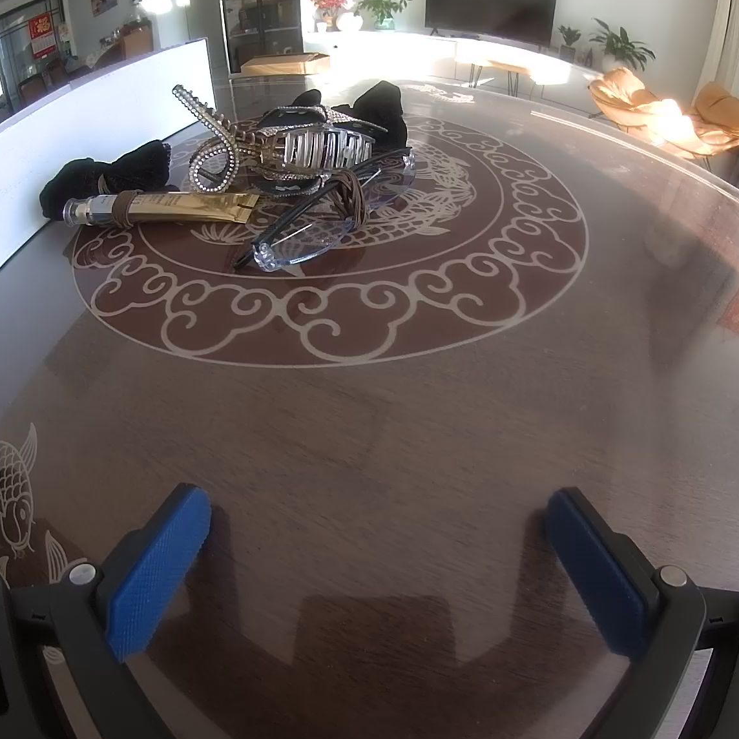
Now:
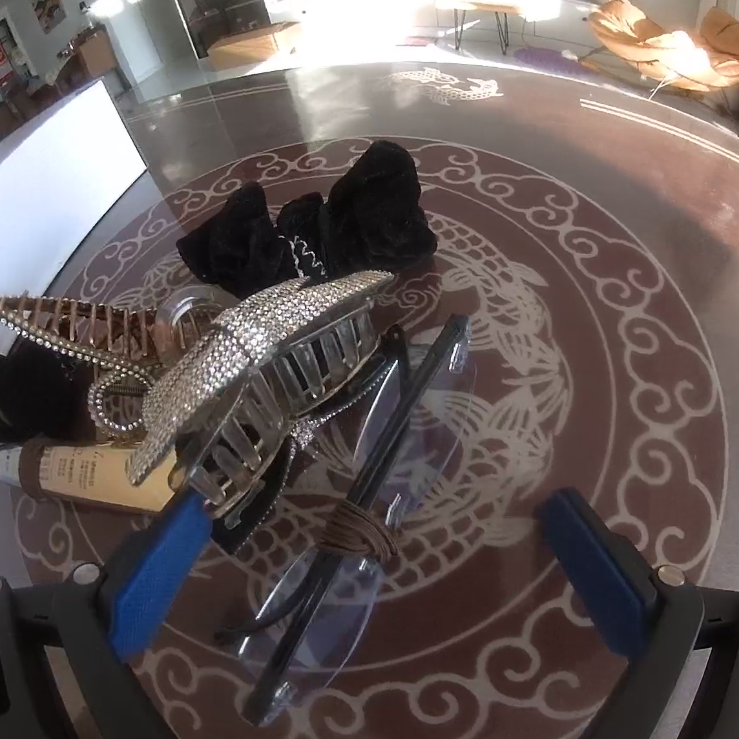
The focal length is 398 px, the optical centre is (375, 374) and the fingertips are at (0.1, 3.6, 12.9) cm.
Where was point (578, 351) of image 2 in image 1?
[482, 186]
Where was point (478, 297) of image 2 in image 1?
[427, 164]
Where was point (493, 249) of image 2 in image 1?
[441, 152]
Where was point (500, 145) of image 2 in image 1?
[460, 119]
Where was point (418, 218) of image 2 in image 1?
[398, 117]
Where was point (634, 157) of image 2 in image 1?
[555, 136]
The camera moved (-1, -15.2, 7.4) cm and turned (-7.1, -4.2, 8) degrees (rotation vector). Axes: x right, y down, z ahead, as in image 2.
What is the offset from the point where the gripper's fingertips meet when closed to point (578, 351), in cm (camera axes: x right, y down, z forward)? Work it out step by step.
In image 1: (482, 186)
Lens distortion: too large to triangulate
Estimated depth: about 13.7 cm
Right of the camera: about 7.7 cm
Down from the camera: about -0.8 cm
From the fingertips = (right, down, depth) - fingertips = (7.7, -0.8, 13.7) - (0.1, 3.6, 12.9) = (7.6, -4.4, 0.8) cm
Between the fingers? no
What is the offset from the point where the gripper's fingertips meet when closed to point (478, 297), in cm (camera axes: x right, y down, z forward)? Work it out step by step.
In image 1: (427, 164)
Lens distortion: too large to triangulate
Estimated depth: about 15.5 cm
Right of the camera: about 4.2 cm
Down from the camera: about -3.1 cm
From the fingertips = (right, down, depth) - fingertips = (4.2, -3.1, 15.5) - (0.1, 3.6, 12.9) = (4.1, -6.7, 2.6) cm
Between the fingers? no
